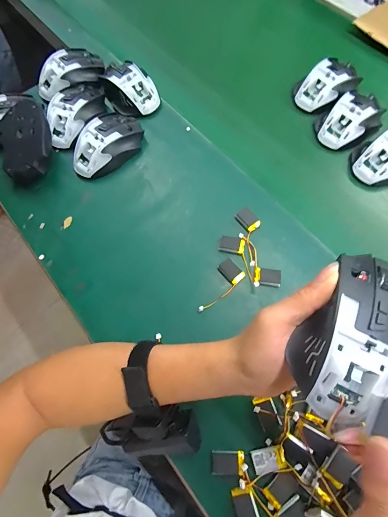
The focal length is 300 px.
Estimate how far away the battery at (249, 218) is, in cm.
39.6
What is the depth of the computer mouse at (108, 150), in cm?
43.8
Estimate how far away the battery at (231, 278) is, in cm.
36.6
